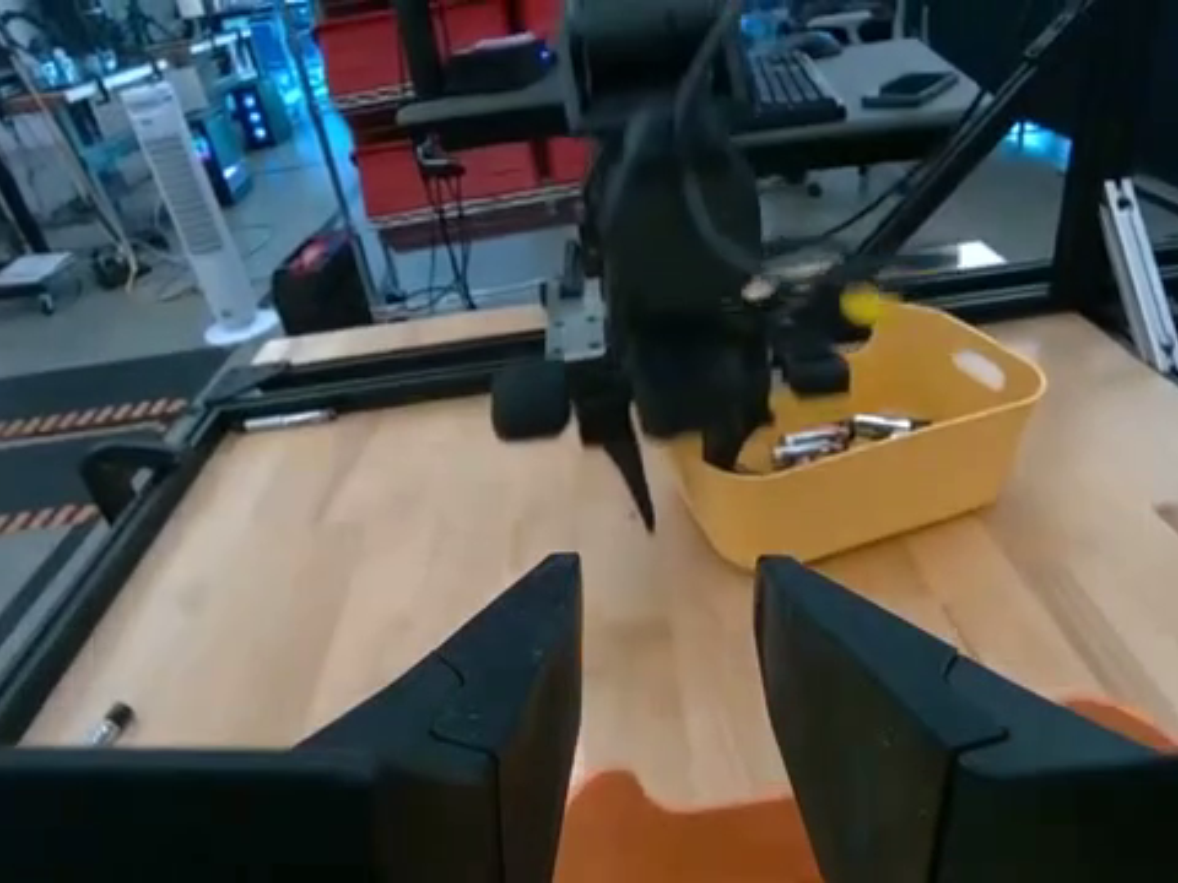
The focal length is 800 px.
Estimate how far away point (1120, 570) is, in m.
0.41
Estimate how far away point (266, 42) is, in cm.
474.3
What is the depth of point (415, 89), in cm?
108.4
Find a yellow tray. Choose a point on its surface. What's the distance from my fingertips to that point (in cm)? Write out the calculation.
Where the fingertips would meet: at (684, 588), depth: about 11.0 cm
Yellow tray: at (933, 371), depth: about 51.6 cm
Forward = object depth - fingertip depth = 51.6 - 11.0 = 40.6 cm
Right of the fingertips: about 20.0 cm
Down from the fingertips: about -7.0 cm
Straight-line distance = sqrt(forward^2 + right^2 + down^2) = sqrt(40.6^2 + 20.0^2 + (-7.0)^2) = 45.8 cm
